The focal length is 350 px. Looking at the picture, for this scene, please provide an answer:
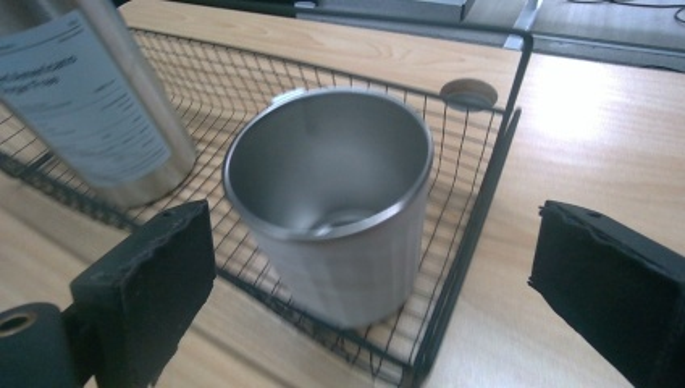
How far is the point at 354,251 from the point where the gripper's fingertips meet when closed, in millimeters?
19

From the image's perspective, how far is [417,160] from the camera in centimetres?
16.3

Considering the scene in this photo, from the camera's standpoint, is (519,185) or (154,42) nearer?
(519,185)

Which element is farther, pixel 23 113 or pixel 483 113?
pixel 483 113

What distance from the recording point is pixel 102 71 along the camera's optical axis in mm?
204

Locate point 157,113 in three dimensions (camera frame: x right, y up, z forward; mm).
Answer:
(-130, 56, 247)

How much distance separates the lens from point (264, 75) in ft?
1.219

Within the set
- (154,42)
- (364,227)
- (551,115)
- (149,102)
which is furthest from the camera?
(154,42)

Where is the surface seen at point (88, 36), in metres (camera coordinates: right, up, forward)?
(-0.139, 0.086, 0.191)

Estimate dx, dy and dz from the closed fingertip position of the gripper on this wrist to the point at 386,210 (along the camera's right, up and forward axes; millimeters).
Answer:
(7, 0, 10)

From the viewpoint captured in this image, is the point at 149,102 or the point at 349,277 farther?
the point at 149,102

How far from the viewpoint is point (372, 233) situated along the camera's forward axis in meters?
0.121

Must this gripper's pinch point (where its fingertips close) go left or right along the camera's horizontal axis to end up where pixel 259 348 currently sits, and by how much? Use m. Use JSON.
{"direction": "left", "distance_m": 0.056}

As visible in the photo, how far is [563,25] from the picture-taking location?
1.532m

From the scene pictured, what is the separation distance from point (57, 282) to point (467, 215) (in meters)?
0.288

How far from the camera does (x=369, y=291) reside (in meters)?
0.155

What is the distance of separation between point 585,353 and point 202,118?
34.0 centimetres

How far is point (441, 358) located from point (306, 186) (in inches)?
4.77

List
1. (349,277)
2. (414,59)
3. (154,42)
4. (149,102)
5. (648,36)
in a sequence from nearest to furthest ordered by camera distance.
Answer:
(349,277), (149,102), (414,59), (154,42), (648,36)

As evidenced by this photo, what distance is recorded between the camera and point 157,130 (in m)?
0.249

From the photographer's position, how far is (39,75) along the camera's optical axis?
0.612 feet

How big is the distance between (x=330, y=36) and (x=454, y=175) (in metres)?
0.248

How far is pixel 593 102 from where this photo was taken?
0.961 feet

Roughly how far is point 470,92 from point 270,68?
8.23 inches

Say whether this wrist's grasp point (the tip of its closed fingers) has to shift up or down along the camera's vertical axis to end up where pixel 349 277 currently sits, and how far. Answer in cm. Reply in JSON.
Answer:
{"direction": "down", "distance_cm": 2.7}

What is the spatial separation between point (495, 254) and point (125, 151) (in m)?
0.252

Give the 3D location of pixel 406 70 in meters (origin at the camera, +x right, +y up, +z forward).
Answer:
(0.065, 0.124, 0.353)
